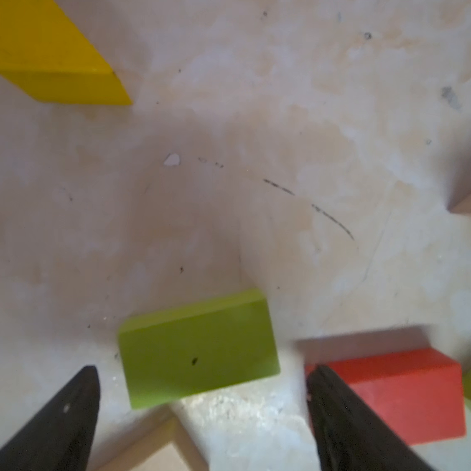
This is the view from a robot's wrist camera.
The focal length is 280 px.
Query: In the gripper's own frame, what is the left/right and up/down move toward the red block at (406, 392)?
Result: 8.3 cm right, 2.1 cm down
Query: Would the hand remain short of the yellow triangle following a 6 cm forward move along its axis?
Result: no
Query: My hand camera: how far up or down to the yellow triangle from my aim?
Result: 9.4 cm up
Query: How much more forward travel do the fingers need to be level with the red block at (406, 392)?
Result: 1.1 cm
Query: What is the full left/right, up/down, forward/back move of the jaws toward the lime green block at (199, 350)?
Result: 0.1 cm left, 0.0 cm up, 1.2 cm forward
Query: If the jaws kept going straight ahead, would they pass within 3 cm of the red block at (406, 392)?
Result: no
